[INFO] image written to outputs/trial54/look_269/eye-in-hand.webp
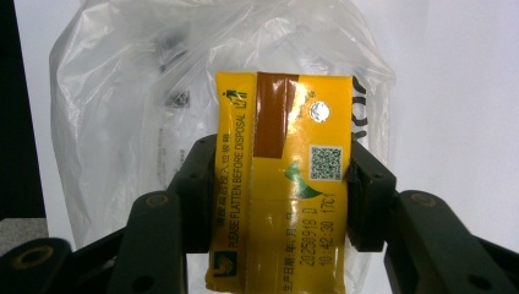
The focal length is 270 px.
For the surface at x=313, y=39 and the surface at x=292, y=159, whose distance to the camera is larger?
The surface at x=313, y=39.
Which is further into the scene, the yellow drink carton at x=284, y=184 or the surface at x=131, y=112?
The surface at x=131, y=112.
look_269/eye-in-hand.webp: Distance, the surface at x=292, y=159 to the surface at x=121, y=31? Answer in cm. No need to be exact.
16 cm.
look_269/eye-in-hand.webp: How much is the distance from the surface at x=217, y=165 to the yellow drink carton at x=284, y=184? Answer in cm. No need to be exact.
2 cm.
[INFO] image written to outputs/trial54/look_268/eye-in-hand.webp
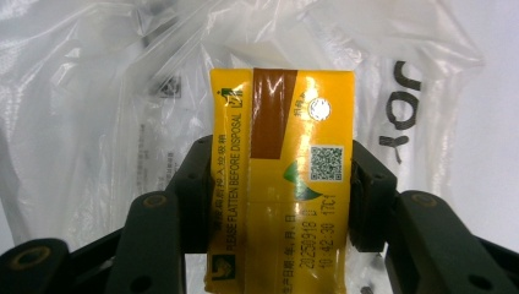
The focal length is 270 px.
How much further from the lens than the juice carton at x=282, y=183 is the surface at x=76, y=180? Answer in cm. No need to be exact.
10 cm.
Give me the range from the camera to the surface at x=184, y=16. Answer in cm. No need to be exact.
15 cm.
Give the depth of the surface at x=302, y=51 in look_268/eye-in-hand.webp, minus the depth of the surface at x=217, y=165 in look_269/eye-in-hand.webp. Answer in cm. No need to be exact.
9 cm.
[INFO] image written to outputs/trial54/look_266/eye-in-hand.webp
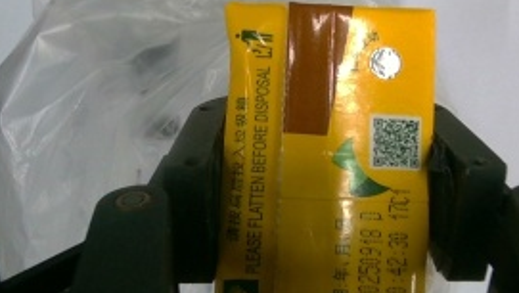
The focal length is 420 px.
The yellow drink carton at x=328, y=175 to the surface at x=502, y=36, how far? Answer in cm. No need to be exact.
23 cm.
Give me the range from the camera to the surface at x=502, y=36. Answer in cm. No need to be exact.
25 cm.
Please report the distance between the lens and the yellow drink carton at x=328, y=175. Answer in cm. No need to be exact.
8 cm.
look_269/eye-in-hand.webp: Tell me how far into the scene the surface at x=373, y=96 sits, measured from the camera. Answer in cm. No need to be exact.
18 cm.
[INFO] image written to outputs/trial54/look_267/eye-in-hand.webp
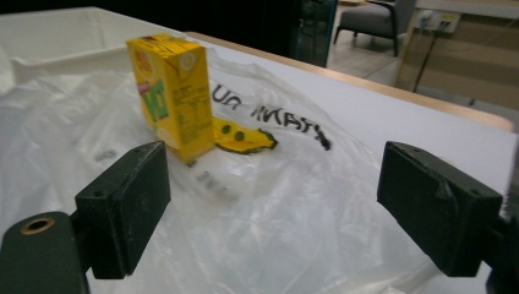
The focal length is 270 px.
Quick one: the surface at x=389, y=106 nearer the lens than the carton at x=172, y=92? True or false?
False.
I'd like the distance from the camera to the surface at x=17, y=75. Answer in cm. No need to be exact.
27 cm.
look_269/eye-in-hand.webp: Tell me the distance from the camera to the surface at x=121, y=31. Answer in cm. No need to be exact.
17 cm.
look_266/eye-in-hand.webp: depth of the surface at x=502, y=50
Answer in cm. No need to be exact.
25 cm.
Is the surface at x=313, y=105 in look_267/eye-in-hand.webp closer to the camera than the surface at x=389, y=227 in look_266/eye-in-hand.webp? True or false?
False.
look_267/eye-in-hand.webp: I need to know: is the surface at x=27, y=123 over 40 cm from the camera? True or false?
False.
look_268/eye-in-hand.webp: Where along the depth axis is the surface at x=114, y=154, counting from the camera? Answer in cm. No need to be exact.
18 cm.
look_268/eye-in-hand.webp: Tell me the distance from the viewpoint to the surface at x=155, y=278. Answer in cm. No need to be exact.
5 cm.
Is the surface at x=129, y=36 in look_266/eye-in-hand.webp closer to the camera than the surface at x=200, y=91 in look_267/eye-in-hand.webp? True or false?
True.
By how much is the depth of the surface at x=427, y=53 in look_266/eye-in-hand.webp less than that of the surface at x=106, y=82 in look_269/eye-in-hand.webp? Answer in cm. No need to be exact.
10 cm.
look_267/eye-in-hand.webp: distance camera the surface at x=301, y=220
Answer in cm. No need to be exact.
20 cm.
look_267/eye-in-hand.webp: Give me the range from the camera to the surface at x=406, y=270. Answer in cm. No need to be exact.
16 cm.
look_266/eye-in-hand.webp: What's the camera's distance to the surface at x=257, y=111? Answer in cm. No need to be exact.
8 cm.
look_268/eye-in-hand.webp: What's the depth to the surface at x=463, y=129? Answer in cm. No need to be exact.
19 cm.
